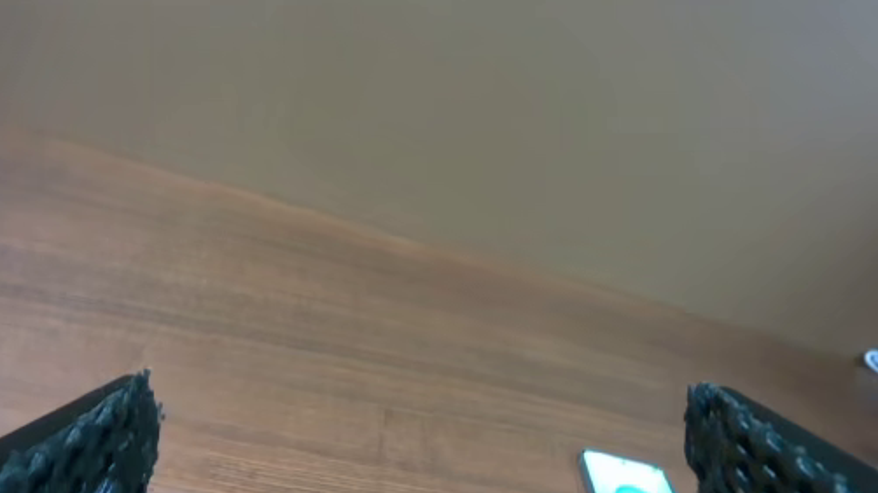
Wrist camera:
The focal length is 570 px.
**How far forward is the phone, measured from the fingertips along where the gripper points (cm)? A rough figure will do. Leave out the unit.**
20

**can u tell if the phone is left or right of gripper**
right

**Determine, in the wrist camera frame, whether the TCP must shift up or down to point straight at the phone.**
down

